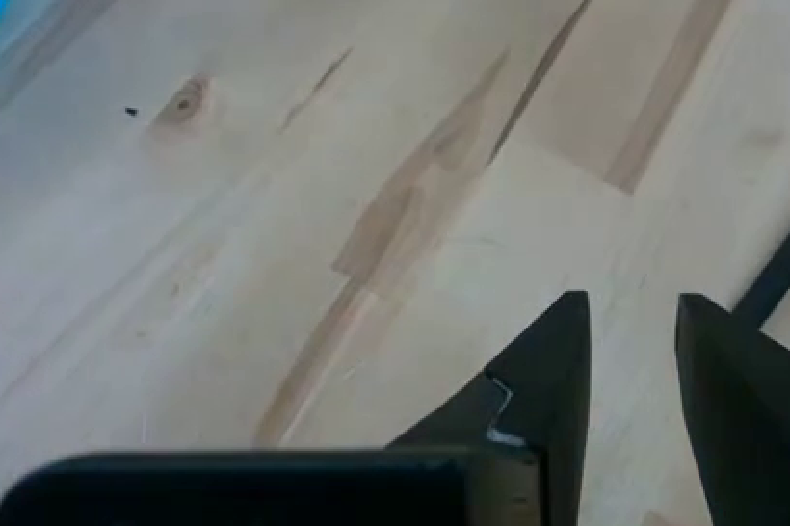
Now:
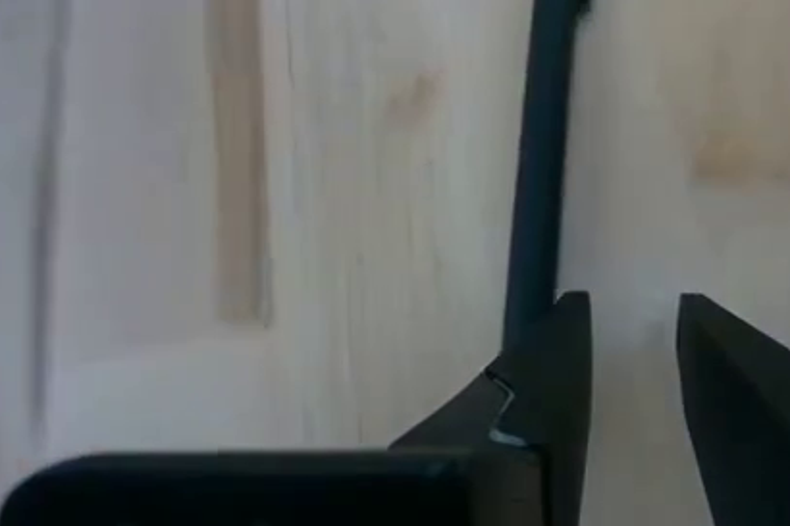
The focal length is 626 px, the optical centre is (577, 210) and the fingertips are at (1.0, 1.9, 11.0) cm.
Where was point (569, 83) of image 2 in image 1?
out of view
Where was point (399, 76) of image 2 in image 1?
[766, 123]
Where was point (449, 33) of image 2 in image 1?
out of view
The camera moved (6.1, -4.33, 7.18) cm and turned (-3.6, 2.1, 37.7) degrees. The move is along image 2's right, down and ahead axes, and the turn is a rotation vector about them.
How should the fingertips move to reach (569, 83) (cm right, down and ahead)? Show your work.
In image 1: out of view, so can't triangulate
Estimated depth ≈ 14.0 cm
Right of the camera = (x - centre x) × depth / focal length = (569 - 577) × 14.0 / 626 = -0.2 cm
Down from the camera = (y - centre y) × depth / focal length = (83 - 210) × 14.0 / 626 = -2.8 cm
Offset = (right, down, depth) - fingertips = (-0.2, -2.8, 14.0) - (1.0, 1.9, 11.0) = (-1.2, -4.7, 3.0) cm
Between the fingers? no
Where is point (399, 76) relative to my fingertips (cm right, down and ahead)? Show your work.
In image 1: (766, 123)
Lens distortion: small
Corrected for the turn = (766, 123) rotated by (3.6, -2.1, -37.7) degrees = (640, -5)
Disparity in x = 640 - 399 = 241 px
Pixels from centre = 640 - 577 = 63 px
Depth = (focal length × move right - pixels from centre × move ahead) / disparity = (626 × 6.1 - 63 × 7.18) / 241 = (3818.6 - 452.34) / 241 = 3366.26 / 241 = 14.0 cm
Right of the camera = (x - centre x) × depth / focal length = (399 - 577) × 14.0 / 626 = -4.0 cm
Down from the camera = (y - centre y) × depth / focal length = (76 - 210) × 14.0 / 626 = -3.0 cm
Offset = (right, down, depth) - fingertips = (-4.0, -3.0, 14.0) - (1.0, 1.9, 11.0) = (-5.0, -4.9, 3.0) cm
Between the fingers? no
